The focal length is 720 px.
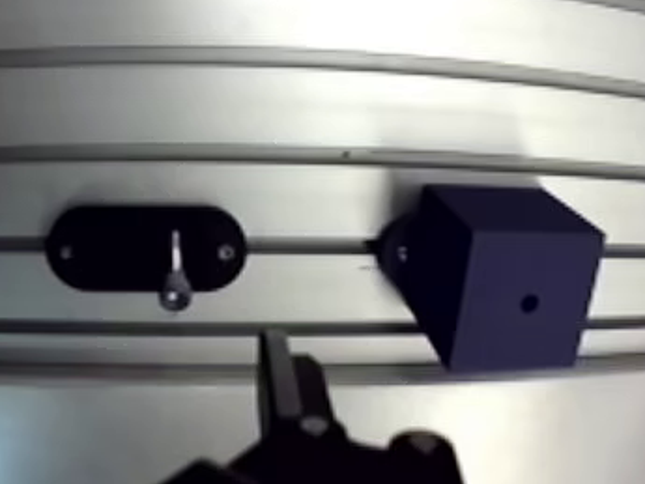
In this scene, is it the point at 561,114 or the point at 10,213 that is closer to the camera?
the point at 10,213

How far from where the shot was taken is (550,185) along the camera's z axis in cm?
39.9

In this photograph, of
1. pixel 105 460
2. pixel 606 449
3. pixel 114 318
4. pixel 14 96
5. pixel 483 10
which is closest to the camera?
pixel 14 96

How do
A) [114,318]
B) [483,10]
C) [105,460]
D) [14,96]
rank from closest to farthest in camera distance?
[14,96], [483,10], [114,318], [105,460]

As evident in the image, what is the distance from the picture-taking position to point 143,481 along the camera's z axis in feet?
1.368

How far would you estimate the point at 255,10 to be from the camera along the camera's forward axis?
1.100ft

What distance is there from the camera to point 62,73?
0.328 m

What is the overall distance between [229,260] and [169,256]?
3.1 cm

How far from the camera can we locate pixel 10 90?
12.83 inches

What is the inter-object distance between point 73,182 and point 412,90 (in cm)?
18.0

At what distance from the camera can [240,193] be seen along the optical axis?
14.50 inches

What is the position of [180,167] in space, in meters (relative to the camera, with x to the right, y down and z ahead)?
(-0.071, -0.038, 0.357)

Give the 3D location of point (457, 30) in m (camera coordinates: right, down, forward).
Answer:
(0.072, -0.109, 0.357)

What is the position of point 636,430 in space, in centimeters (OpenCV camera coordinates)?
(23.2, 13.2, 47.2)

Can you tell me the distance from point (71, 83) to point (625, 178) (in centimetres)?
32.0

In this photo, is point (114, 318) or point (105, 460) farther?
point (105, 460)

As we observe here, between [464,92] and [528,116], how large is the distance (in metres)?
0.041

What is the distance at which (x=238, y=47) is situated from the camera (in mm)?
349

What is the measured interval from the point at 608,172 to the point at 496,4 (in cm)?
12.6

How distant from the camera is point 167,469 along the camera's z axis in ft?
1.365

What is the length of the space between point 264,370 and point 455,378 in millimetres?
297

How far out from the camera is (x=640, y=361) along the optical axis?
45.6 centimetres

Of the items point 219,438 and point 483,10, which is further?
point 219,438
